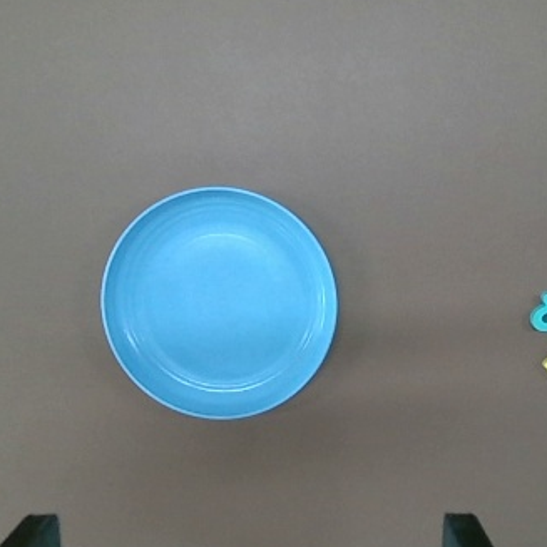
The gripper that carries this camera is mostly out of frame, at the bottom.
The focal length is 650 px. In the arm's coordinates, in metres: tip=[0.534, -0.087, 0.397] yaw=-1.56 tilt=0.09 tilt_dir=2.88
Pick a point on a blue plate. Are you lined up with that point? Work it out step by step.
Blue plate: at (219, 296)
Where the gripper would land: (293, 275)
Offset right in the image ≈ -0.063 m
Offset up in the image ≈ -0.017 m
Image right, in the arm's axes = (cos(yaw), sin(yaw)) = (cos(-1.56), sin(-1.56)) = (0.011, -1.000)
Image up, in the arm's axes = (-sin(yaw), cos(yaw)) = (1.000, 0.011)
Move = offset right × image right + offset up × image up = -0.063 × (0.011, -1.000) + (-0.017) × (1.000, 0.011) = (-0.018, 0.063) m
Target = tip + move = (0.534, -0.087) + (-0.018, 0.063) = (0.516, -0.024) m
Distance to move = √((-0.018)² + 0.063²) = 0.066 m
Lined up (within 0.02 m)? 0.066 ≥ 0.02, so no
